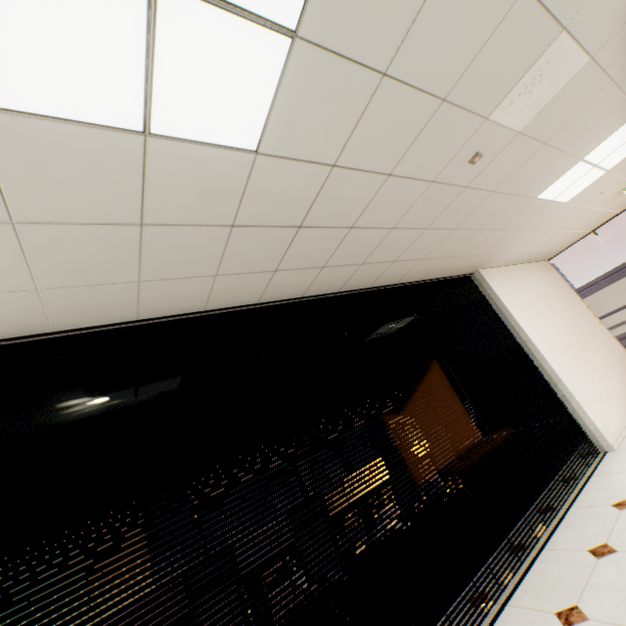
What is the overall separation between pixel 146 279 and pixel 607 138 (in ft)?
14.3

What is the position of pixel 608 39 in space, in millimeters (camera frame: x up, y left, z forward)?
(1671, -1808, 1913)

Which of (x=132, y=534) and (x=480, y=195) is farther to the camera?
(x=480, y=195)

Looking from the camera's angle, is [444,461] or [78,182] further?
[444,461]

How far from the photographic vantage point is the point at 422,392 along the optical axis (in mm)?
3400

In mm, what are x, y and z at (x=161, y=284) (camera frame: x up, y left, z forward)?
(196, 1029, 2131)

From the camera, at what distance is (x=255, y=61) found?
122 cm

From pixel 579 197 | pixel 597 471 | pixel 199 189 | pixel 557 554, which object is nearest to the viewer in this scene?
pixel 199 189

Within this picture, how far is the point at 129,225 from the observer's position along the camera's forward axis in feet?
5.32

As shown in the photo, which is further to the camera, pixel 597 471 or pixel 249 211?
pixel 597 471

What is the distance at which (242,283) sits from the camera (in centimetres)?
254

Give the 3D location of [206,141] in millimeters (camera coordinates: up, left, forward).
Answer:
(773, 478, 1410)

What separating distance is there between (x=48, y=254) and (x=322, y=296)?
2.37m

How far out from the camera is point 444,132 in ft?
6.60

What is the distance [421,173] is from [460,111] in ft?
1.44

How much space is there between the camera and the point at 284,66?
4.18ft

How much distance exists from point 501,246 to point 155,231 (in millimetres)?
4716

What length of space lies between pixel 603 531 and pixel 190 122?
4.32 metres

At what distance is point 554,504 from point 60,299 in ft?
16.0

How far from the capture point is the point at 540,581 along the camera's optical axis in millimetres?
2516

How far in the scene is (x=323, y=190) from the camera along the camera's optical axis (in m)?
2.00

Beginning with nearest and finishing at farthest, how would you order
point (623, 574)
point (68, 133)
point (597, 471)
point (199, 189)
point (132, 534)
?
point (68, 133), point (199, 189), point (132, 534), point (623, 574), point (597, 471)

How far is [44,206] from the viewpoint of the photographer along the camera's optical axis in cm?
136
